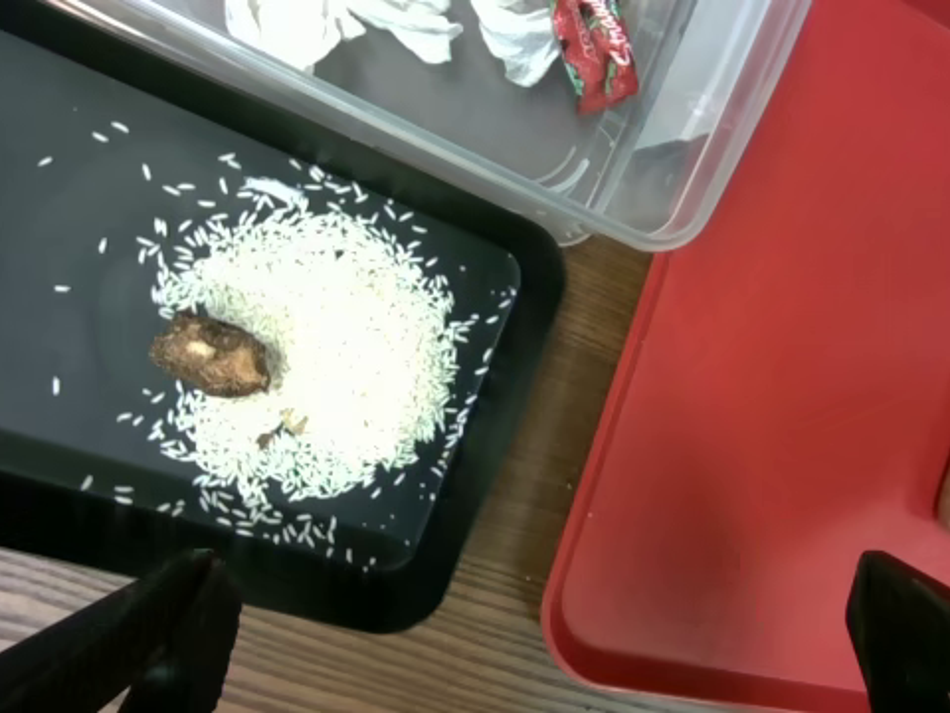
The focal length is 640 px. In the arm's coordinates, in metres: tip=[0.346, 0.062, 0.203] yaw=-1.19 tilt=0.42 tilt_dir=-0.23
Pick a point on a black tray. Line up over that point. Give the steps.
Black tray: at (8, 442)
Going straight down, the gripper lands at: (426, 380)
Gap right in the picture ≈ -0.168 m
Gap up in the picture ≈ -0.022 m
Picture right, in the arm's axes = (cos(yaw), sin(yaw)) = (cos(-1.19), sin(-1.19)) = (0.372, -0.928)
Picture up, in the arm's axes = (-sin(yaw), cos(yaw)) = (0.928, 0.372)
Move = gap right * picture right + gap up * picture up = -0.168 * (0.372, -0.928) + (-0.022) * (0.928, 0.372) = (-0.083, 0.148) m
Goal = tip + move = (0.346, 0.062) + (-0.083, 0.148) = (0.263, 0.210) m
Distance to move = sqrt((-0.083)^2 + 0.148^2) = 0.170 m
Lined up before the move (within 0.02 m)? 0.170 >= 0.02, so no
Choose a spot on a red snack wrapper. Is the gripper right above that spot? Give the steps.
Red snack wrapper: at (592, 36)
Going straight down, the gripper lands at: (426, 380)
Gap right in the picture ≈ 0.066 m
Gap up in the picture ≈ 0.147 m
Picture right, in the arm's axes = (cos(yaw), sin(yaw)) = (cos(-1.19), sin(-1.19)) = (0.372, -0.928)
Picture up, in the arm's axes = (-sin(yaw), cos(yaw)) = (0.928, 0.372)
Move = gap right * picture right + gap up * picture up = 0.066 * (0.372, -0.928) + 0.147 * (0.928, 0.372) = (0.161, -0.007) m
Goal = tip + move = (0.346, 0.062) + (0.161, -0.007) = (0.507, 0.055) m
Distance to move = sqrt(0.161^2 + (-0.007)^2) = 0.161 m
Lined up (within 0.02 m)? 0.161 >= 0.02, so no
